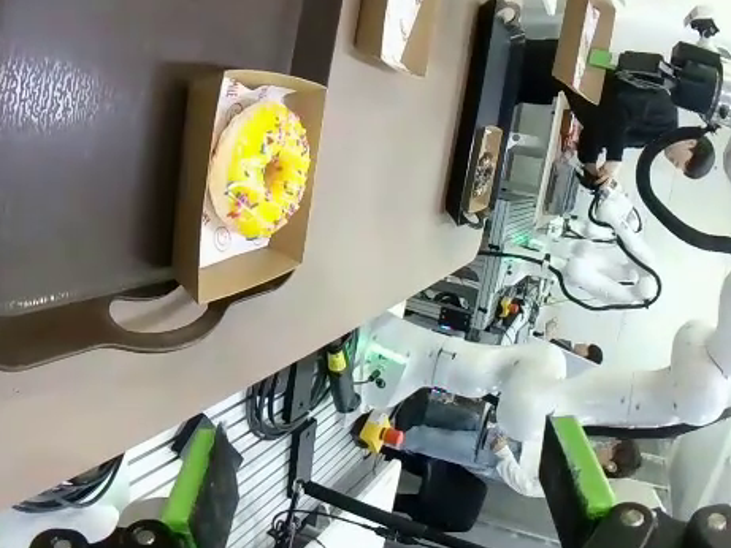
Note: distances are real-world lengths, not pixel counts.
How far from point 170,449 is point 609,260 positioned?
94.96 inches

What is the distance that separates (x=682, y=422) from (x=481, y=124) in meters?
0.626

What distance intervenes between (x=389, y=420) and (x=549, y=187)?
168.4cm

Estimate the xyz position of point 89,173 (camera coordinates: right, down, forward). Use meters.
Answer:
(-0.149, -0.053, 0.282)

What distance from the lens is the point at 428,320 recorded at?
278.7 cm

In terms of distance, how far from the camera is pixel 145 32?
11.25 inches

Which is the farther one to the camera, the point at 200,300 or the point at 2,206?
the point at 200,300

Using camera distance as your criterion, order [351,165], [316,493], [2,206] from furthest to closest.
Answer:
[316,493] > [351,165] > [2,206]

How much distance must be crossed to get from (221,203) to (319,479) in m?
0.884

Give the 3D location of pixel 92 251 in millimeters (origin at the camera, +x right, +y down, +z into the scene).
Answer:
(-153, -12, 297)

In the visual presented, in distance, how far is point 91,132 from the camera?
0.900ft

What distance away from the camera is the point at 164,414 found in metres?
0.392

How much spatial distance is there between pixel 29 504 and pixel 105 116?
34.1 cm

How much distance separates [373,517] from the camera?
2.627 feet

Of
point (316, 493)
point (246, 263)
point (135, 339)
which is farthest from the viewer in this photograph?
point (316, 493)

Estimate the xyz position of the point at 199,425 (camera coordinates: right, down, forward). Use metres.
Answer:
(-0.205, 0.187, 0.672)

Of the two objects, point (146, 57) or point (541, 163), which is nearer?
point (146, 57)

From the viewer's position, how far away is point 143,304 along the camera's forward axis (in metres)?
0.346

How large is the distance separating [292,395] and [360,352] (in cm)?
23.6

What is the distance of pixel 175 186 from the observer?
34.6 cm

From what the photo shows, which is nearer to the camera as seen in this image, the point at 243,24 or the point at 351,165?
the point at 243,24

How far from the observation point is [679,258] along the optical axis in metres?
4.082

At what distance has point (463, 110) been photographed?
0.864m
